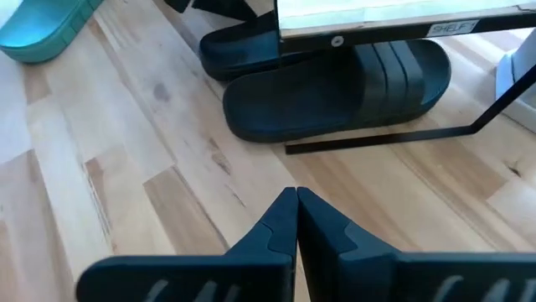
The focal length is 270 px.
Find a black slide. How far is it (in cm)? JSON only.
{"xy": [371, 85], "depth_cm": 25.5}
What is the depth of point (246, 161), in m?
0.29
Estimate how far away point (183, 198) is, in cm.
27.6
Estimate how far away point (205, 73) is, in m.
0.35
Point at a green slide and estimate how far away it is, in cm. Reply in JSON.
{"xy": [45, 23], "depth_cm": 37.7}
